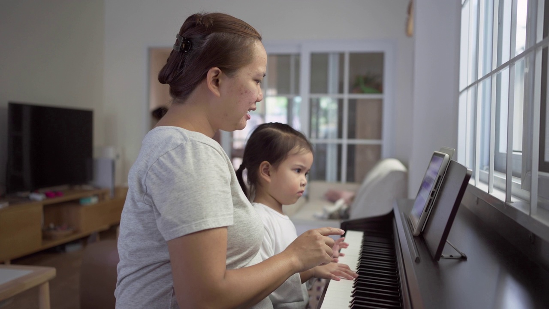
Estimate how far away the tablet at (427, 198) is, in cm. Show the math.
Endpoints: (445, 153), (412, 234)
True span ≈ 23.8 cm
Span in pixels = sqrt((445 - 412)^2 + (234 - 153)^2) = 87 px
Focal length ≈ 420 px
Depth = focal length * true span / span in pixels = 420 * 23.8 / 87 = 114.9 cm
